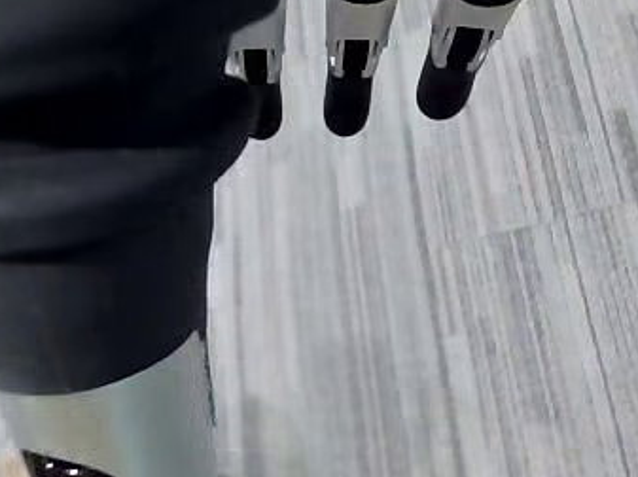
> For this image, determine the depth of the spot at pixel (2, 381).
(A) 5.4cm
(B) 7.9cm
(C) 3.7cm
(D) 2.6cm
(A)
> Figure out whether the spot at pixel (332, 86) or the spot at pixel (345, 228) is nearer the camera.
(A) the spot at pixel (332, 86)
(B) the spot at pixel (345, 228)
(A)
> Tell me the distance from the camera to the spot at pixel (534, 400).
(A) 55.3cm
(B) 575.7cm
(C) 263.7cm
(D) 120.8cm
(A)
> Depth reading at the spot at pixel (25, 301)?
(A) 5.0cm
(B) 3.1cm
(A)
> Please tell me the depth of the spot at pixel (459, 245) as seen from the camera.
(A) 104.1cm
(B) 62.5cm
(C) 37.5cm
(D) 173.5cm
(B)
